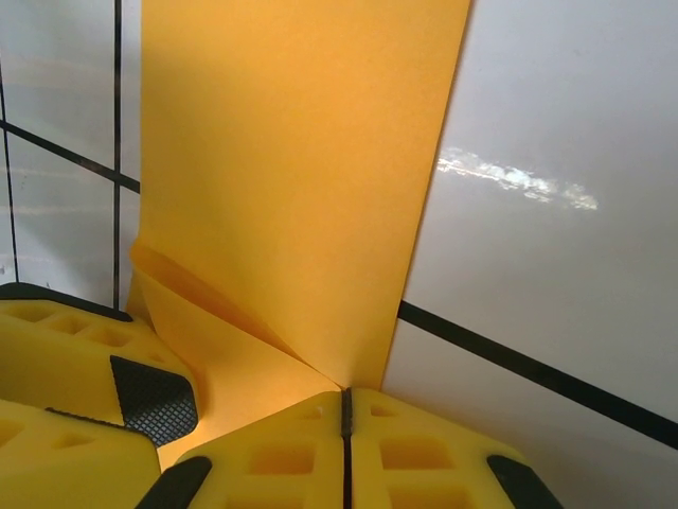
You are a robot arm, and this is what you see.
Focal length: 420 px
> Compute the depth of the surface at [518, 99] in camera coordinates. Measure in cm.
6.6
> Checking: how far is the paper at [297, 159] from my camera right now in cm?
9.4
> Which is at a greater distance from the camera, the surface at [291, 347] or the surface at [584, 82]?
surface at [291, 347]
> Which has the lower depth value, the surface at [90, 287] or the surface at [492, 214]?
surface at [492, 214]
